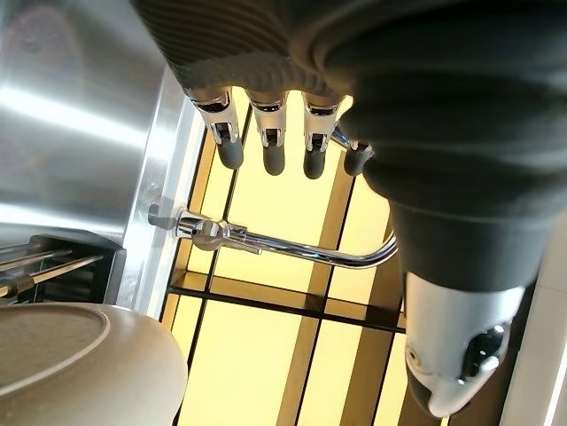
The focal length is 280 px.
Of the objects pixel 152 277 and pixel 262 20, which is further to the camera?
pixel 152 277

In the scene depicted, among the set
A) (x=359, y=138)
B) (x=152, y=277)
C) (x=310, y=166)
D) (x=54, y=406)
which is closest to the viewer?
(x=359, y=138)

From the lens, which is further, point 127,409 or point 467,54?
point 127,409

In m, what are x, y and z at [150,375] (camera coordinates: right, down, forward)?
(-0.078, 0.082, 0.156)

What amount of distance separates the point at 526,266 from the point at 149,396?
0.17 metres

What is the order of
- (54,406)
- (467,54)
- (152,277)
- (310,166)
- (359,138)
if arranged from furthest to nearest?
1. (152,277)
2. (310,166)
3. (54,406)
4. (359,138)
5. (467,54)

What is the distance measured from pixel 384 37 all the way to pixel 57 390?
179 millimetres

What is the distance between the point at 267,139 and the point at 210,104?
0.06m

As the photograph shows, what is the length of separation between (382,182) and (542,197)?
29 mm

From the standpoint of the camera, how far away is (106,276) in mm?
338

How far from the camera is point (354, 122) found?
63 mm

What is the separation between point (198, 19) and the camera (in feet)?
0.21

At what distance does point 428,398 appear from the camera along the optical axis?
83 millimetres

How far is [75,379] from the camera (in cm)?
13.3

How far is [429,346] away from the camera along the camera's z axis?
7.6 centimetres

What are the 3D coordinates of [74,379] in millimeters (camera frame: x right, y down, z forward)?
(-103, 72, 133)

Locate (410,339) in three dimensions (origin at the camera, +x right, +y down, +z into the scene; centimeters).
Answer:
(3.6, 3.2, 8.2)

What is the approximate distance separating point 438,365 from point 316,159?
0.15 meters

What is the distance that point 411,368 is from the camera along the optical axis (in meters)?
0.09

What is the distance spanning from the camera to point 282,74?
3.17 inches

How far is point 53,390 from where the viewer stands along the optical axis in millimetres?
124

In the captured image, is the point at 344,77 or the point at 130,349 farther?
the point at 130,349

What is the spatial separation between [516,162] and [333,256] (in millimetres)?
427
